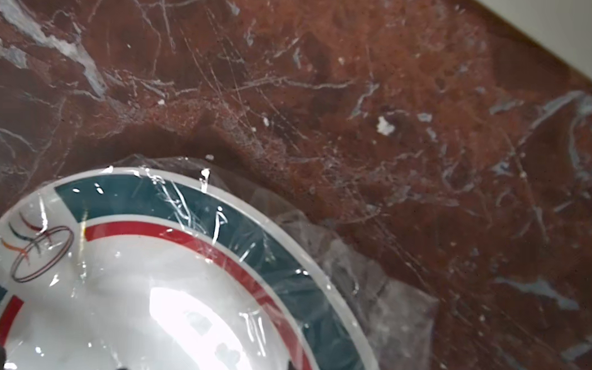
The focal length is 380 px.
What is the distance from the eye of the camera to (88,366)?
14.0 cm

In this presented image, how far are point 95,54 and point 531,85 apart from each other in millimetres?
163

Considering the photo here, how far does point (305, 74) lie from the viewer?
0.476ft

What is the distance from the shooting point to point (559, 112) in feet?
0.463

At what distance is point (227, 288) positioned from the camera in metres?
0.133

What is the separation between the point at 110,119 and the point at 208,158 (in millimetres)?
48

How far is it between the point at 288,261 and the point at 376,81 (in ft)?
0.223

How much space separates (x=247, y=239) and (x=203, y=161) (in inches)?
1.57

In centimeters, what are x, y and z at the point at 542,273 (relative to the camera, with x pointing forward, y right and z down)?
(14.1, 7.4, 2.6)

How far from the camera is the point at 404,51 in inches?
5.65

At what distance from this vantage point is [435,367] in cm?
14.2

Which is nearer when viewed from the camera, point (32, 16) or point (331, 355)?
point (331, 355)

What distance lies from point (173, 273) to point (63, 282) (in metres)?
0.049

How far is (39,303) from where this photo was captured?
137mm

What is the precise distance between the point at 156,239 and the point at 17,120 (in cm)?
9.4

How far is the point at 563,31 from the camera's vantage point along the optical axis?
126 mm

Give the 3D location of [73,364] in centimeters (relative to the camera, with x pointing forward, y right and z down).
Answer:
(14.0, -9.1, 6.9)

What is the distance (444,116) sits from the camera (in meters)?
0.143

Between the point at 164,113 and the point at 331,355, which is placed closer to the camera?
the point at 331,355

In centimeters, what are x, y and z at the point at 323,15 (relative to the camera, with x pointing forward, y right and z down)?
(14.5, 0.9, -5.9)

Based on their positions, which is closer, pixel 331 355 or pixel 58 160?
pixel 331 355
